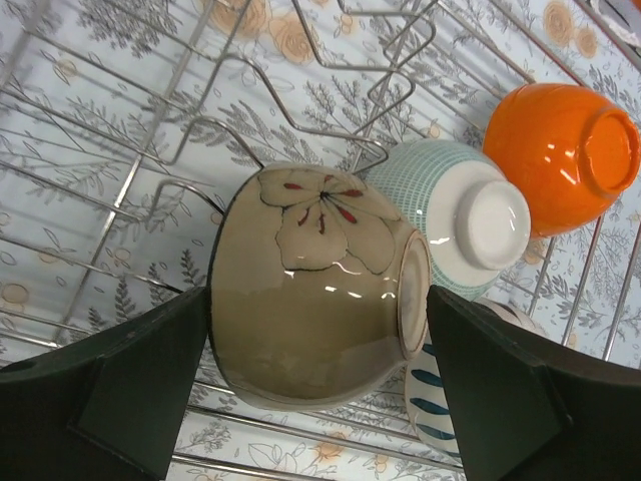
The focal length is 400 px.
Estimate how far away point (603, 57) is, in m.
0.374
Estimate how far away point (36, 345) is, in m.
0.199
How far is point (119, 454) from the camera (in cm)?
8.4
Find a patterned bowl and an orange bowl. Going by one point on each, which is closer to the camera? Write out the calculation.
Patterned bowl: pixel (318, 280), depth ≈ 13.0 cm
Orange bowl: pixel (562, 142), depth ≈ 24.4 cm
Compare the depths: 13.0 < 24.4
Answer: patterned bowl
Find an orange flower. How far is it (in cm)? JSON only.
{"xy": [557, 15], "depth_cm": 34.6}
